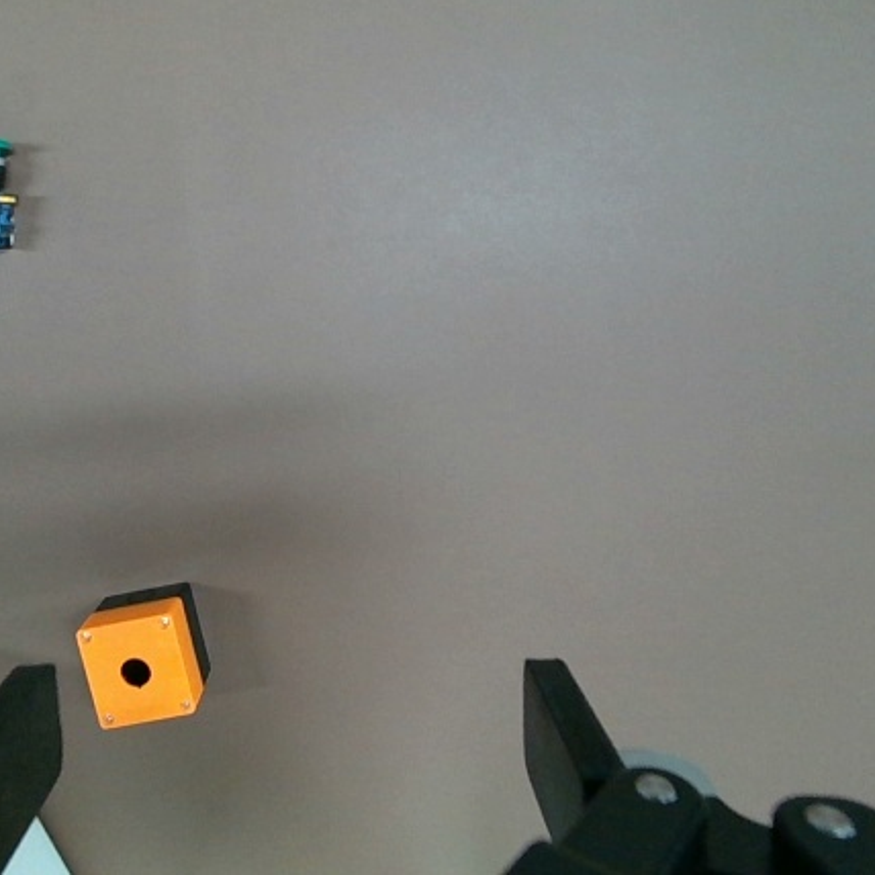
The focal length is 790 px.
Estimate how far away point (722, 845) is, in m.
0.10
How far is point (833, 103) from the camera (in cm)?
56.5
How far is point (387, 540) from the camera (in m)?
0.62
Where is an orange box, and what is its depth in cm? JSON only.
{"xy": [142, 645], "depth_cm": 56.6}
